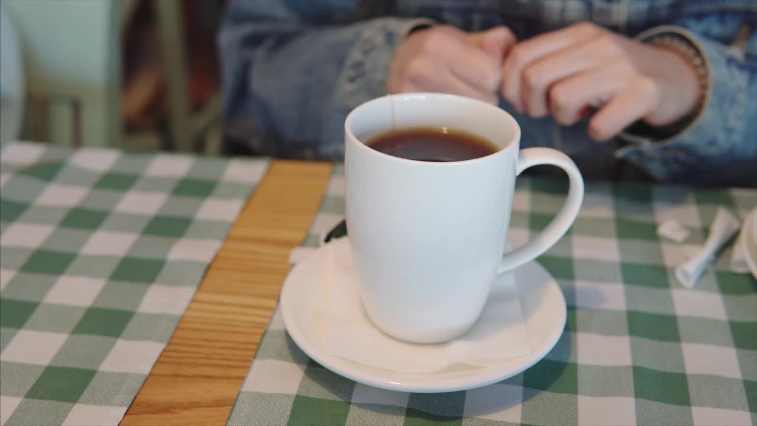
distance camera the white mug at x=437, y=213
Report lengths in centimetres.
50.6 cm or so.
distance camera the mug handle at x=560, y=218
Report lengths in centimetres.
55.5 cm or so.
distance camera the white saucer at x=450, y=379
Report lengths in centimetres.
51.2 cm or so.
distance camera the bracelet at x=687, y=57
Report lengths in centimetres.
74.6 cm or so.
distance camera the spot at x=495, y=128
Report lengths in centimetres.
54.9 cm or so.
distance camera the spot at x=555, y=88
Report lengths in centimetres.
66.4 cm or so.
